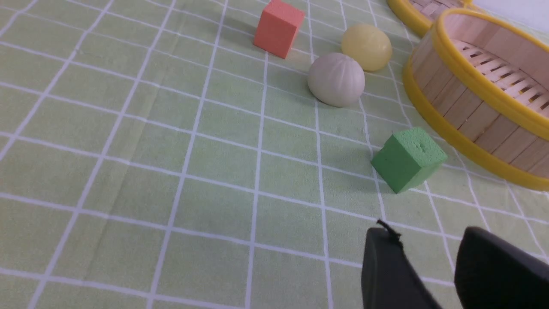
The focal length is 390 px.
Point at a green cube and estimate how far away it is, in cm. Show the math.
Pixel: (410, 157)
Opposite edges: (384, 179), (430, 137)
Span in the image = sqrt((430 - 384)^2 + (179 - 137)^2) = 62 px
Actual span: about 4.8 cm
Depth = focal length * actual span / span in the image = 390 * 4.8 / 62 = 30.2 cm
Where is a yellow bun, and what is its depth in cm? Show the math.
Pixel: (365, 41)
Opposite edges: (347, 29), (387, 62)
Span in the image = sqrt((387 - 347)^2 + (62 - 29)^2) = 52 px
Actual span: about 5.4 cm
Depth = focal length * actual span / span in the image = 390 * 5.4 / 52 = 40.5 cm
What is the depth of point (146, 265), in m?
0.198
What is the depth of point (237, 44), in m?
0.364
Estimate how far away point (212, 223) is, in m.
0.227
